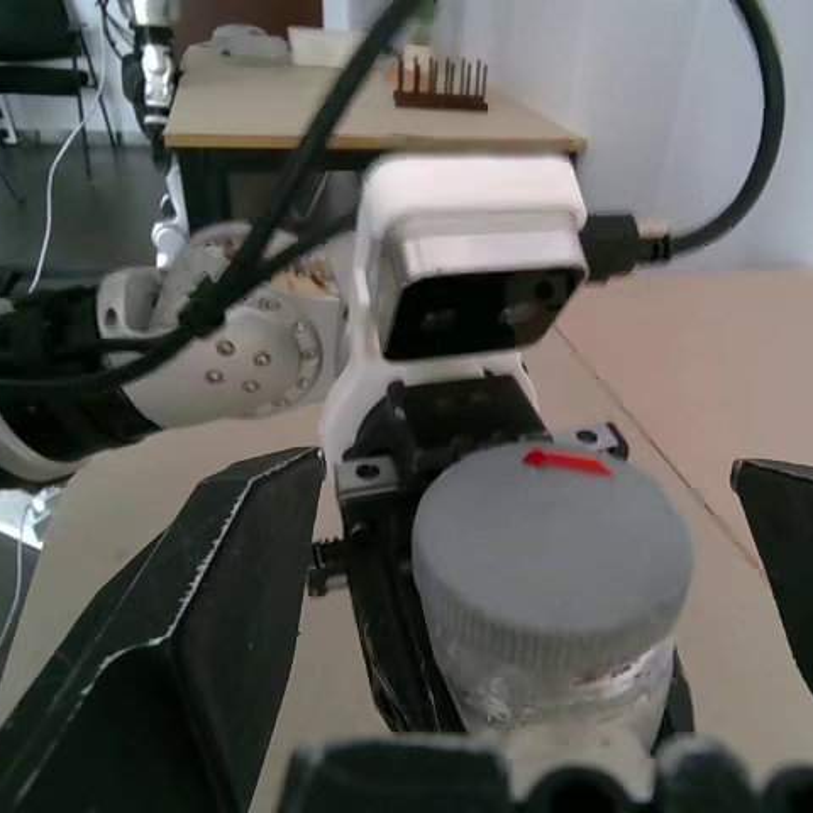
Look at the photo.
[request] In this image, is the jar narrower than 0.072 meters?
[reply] yes
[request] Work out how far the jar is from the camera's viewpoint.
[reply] 0.098 meters.
